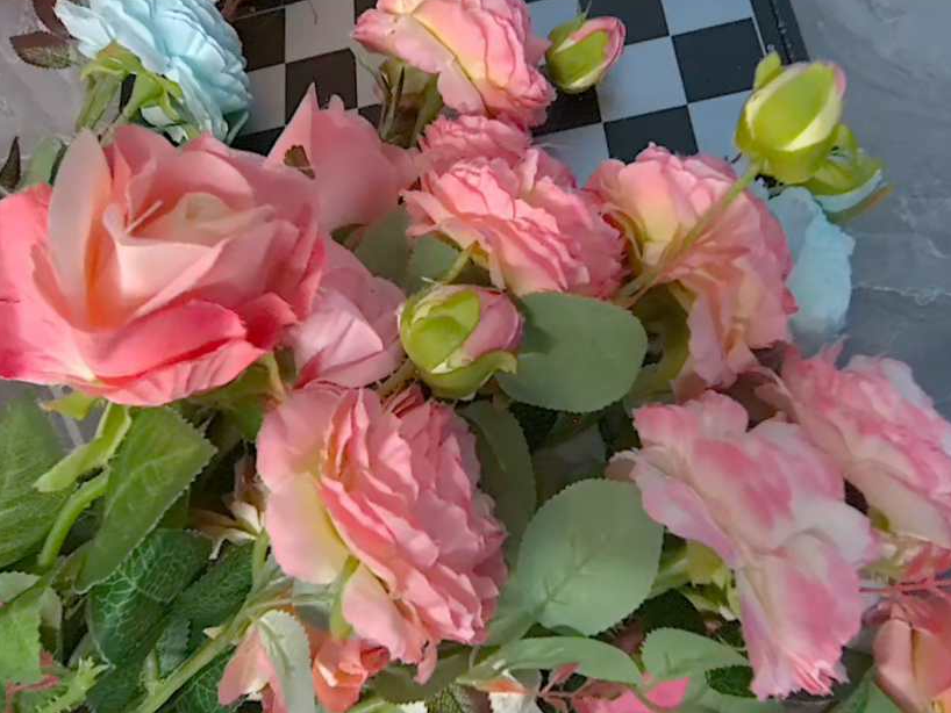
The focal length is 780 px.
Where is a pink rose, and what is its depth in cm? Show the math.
Position in the image: (141, 271)
Edge pixels: (117, 402), (155, 133)
Apparent span = √((155 - 117)² + (402 - 133)²) = 272 px
Actual span ≈ 5.1 cm
Distance from the camera = focal length · actual span / apparent span = 780 · 5.1 / 272 = 14.6 cm
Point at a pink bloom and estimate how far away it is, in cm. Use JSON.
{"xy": [738, 489], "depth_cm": 18.5}
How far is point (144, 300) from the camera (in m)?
0.15
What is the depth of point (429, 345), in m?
0.21
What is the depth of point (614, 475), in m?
0.22
